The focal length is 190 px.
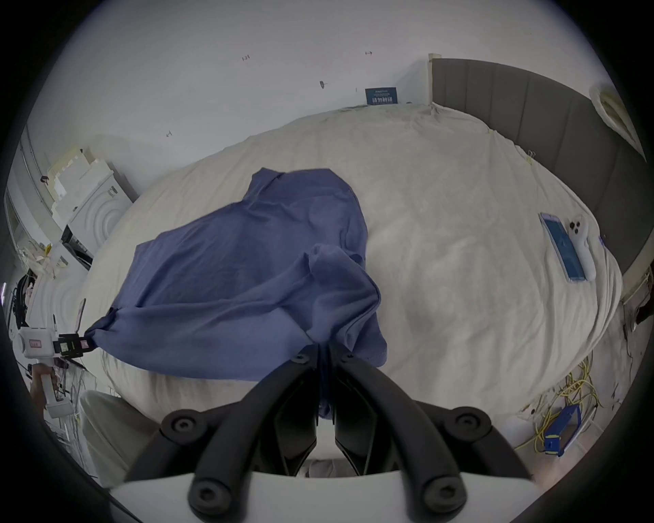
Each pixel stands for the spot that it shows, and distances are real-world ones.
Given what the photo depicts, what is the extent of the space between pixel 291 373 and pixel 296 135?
784mm

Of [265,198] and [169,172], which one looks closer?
[265,198]

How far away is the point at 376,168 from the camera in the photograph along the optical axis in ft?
1.22

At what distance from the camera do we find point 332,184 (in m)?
0.35

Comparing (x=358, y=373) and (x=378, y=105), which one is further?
(x=378, y=105)

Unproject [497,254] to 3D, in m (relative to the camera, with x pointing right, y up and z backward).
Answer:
(0.245, 0.011, -0.209)

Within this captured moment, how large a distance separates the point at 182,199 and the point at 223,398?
638 millimetres

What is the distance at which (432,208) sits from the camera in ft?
0.92

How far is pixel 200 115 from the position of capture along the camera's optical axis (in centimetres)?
75.1

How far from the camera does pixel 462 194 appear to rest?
0.922ft

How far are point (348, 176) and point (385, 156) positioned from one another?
11.5 centimetres

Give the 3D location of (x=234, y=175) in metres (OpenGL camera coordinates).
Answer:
(-0.287, 0.268, -0.514)

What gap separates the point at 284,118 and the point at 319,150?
656 millimetres

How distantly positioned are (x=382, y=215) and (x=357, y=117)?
63.5 cm

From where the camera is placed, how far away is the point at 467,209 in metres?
0.26

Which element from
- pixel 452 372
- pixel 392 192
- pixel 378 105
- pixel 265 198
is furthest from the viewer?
pixel 378 105

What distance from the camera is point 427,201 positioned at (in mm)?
290

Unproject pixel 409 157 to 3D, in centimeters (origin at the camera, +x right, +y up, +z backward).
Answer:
(18.7, 24.0, -37.6)

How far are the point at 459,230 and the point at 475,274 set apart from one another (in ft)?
0.25

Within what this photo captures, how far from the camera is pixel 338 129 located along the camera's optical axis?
0.57 m

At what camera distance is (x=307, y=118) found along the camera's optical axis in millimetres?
813

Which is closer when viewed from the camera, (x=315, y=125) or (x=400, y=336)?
(x=400, y=336)

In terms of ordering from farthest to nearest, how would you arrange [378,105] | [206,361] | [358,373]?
1. [378,105]
2. [206,361]
3. [358,373]
